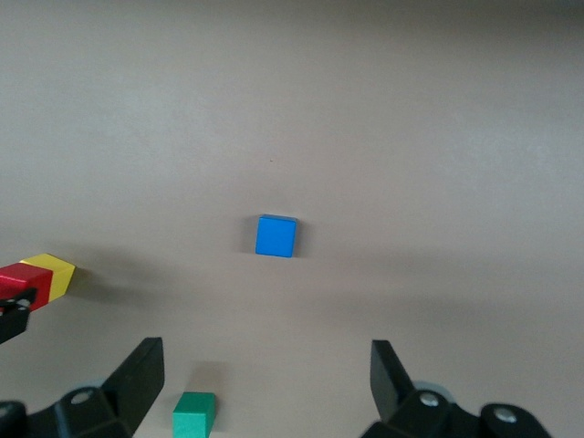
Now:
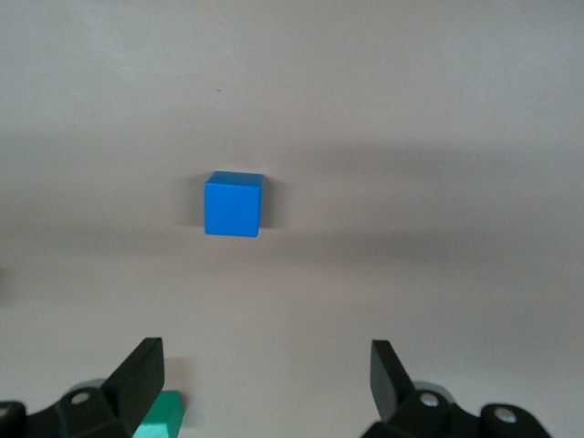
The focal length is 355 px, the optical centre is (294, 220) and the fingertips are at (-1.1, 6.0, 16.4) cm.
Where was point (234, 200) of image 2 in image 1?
[277, 230]
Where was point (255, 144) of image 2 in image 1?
[293, 197]
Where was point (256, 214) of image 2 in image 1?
[291, 241]
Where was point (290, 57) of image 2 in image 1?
[319, 143]
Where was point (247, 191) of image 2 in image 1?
[286, 224]
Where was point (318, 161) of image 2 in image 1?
[336, 210]
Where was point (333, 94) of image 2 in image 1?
[347, 167]
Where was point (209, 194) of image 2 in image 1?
[260, 225]
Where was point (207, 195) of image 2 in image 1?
[259, 225]
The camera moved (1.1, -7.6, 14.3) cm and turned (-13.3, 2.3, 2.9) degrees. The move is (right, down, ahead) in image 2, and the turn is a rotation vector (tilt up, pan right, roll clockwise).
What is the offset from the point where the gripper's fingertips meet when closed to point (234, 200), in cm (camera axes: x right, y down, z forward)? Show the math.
In image 1: (277, 230)
Lens distortion: small
Without the rotation = (277, 230) rotated by (13.3, -2.3, -2.9) degrees = (261, 148)
Shift in y = 148 - 200 = -52 px
Pixels from centre = 148 - 220 = -72 px
Depth = (focal length * move down - pixels from centre * move ahead) / shift = (355 * (-7.6) - (-72) * 14.3) / (-52) = (-2698 - (-1029.6)) / (-52) = -1668.4 / (-52) = 32.1 cm
Right of the camera = (x - centre x) * depth / focal length = (234 - 294) * 32.1 / 355 = -5.4 cm
Down from the camera = (y - centre y) * depth / focal length = (200 - 220) * 32.1 / 355 = -1.8 cm
From the fingertips = (right, down, depth) - fingertips = (-5.4, -1.8, 32.1) - (-1.1, 6.0, 16.4) = (-4.3, -7.8, 15.7) cm
Between the fingers? no
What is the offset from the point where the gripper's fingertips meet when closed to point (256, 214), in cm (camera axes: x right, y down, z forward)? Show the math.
In image 1: (291, 241)
Lens distortion: small
Without the rotation = (291, 241) rotated by (13.3, -2.3, -2.9) degrees = (276, 158)
Shift in y = 158 - 214 = -56 px
Pixels from centre = 158 - 220 = -62 px
Depth = (focal length * move down - pixels from centre * move ahead) / shift = (355 * (-7.6) - (-62) * 14.3) / (-56) = (-2698 - (-886.6)) / (-56) = -1811.4 / (-56) = 32.3 cm
Right of the camera = (x - centre x) * depth / focal length = (256 - 294) * 32.3 / 355 = -3.5 cm
Down from the camera = (y - centre y) * depth / focal length = (214 - 220) * 32.3 / 355 = -0.5 cm
From the fingertips = (right, down, depth) - fingertips = (-3.5, -0.5, 32.3) - (-1.1, 6.0, 16.4) = (-2.4, -6.5, 15.9) cm
Between the fingers? no
